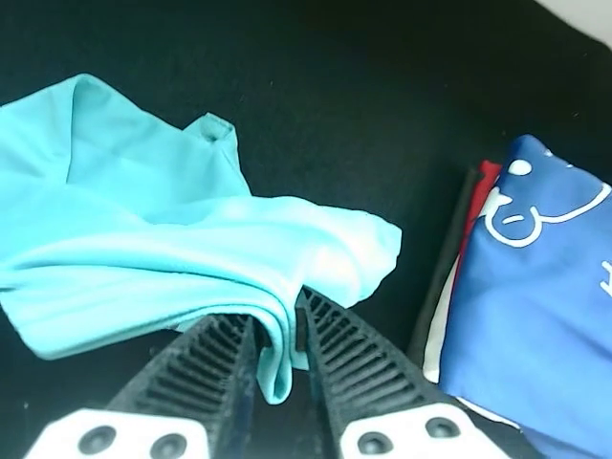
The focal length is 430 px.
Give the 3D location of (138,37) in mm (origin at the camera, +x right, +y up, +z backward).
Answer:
(-107, 122, -288)

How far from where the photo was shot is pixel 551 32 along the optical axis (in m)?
0.34

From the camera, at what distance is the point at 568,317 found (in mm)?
231

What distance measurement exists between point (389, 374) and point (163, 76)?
0.26 meters

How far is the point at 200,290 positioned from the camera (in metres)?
0.12

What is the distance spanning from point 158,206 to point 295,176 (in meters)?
0.09

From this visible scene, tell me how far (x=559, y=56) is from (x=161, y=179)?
12.18 inches

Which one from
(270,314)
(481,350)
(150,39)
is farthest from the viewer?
(150,39)

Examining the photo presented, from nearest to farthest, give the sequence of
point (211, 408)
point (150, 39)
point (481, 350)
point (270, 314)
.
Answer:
point (211, 408), point (270, 314), point (481, 350), point (150, 39)

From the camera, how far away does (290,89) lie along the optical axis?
300 mm

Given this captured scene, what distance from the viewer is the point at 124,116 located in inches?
9.96

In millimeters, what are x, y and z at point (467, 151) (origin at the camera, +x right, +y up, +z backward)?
(120, 51, -316)

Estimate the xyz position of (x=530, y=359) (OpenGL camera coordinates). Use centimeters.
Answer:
(11.4, -6.8, -21.8)

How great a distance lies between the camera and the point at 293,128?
0.30 metres

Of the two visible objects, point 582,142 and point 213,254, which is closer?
point 213,254

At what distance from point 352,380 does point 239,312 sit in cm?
3.9

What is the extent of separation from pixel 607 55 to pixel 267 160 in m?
0.28

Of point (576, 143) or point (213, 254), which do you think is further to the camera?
point (576, 143)

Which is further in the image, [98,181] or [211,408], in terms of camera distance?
[98,181]

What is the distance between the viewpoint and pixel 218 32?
29.6 cm

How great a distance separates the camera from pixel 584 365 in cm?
23.0

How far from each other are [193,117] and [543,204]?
222 mm

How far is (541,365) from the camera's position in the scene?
0.22 meters
